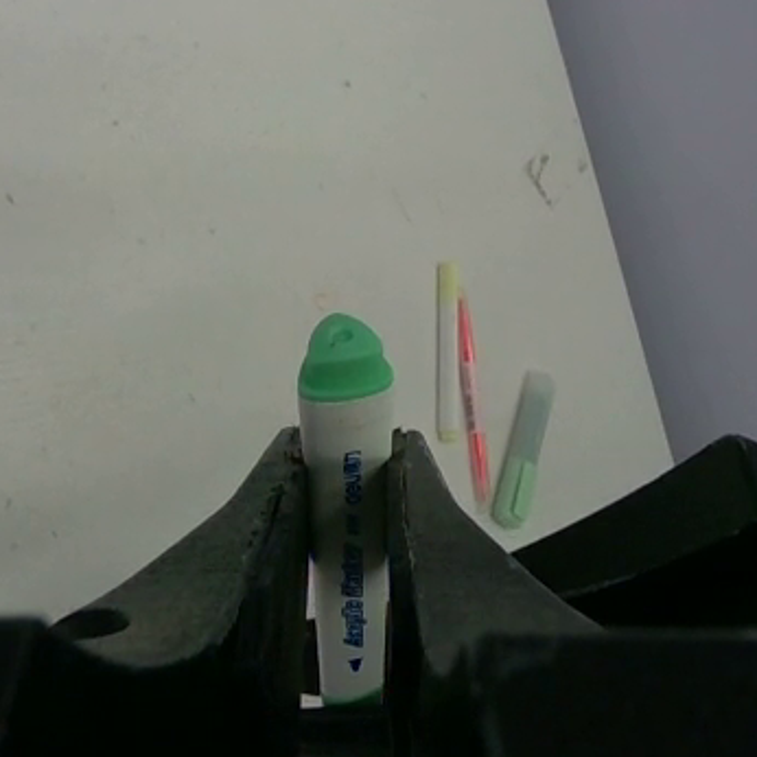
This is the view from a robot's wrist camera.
Query: Judging by the image, how wide do you think the mint green cap @ 342,368 is (mm)? A rough figure will do. Say it as you would aloud.
Result: Eleven millimetres.
Query: Estimate the camera's range to the thin pink pen @ 464,311. Answer in mm. A rough figure will do. Say it as you would aloud.
Result: Five hundred ninety-eight millimetres.
Query: Say which is more distant from the camera: the green pen @ 537,394 or the mint green cap @ 342,368.
Result: The green pen.
Query: Can you estimate how far the mint green cap @ 342,368 is from the green pen @ 537,394 (mm)? A rough figure will do. Say it as you would aloud.
Result: Five hundred twenty-six millimetres.
